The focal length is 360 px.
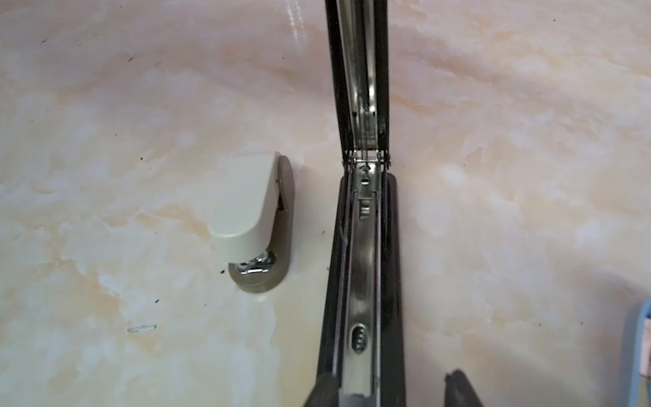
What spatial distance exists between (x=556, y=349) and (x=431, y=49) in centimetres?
22.1

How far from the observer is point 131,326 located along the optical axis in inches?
7.20

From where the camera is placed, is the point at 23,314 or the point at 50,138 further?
the point at 50,138

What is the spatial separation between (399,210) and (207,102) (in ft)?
0.538

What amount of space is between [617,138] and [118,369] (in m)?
0.288

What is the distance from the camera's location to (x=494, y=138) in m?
0.209

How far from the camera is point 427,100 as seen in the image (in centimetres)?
23.8

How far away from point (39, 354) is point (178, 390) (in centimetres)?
6.8

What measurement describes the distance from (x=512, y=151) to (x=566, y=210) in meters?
0.046

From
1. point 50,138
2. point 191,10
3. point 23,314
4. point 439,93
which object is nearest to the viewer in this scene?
point 23,314

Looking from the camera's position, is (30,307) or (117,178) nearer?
(30,307)

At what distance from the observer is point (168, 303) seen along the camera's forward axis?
0.609ft

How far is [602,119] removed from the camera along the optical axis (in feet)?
0.664

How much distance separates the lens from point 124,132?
10.43 inches

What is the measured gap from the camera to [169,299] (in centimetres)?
18.7

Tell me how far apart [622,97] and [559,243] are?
13.2 centimetres

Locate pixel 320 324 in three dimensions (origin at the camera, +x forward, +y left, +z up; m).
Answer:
(0.165, 0.000, -0.051)

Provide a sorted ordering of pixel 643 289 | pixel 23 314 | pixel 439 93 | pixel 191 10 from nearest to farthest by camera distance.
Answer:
1. pixel 643 289
2. pixel 23 314
3. pixel 439 93
4. pixel 191 10

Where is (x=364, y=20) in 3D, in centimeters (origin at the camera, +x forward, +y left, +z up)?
(12.7, -1.5, 6.3)

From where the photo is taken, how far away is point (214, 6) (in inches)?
14.13

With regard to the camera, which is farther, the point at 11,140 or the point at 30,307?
the point at 11,140

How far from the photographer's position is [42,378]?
0.177 meters

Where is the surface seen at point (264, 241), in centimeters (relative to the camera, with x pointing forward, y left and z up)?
(16.0, 2.4, -1.5)
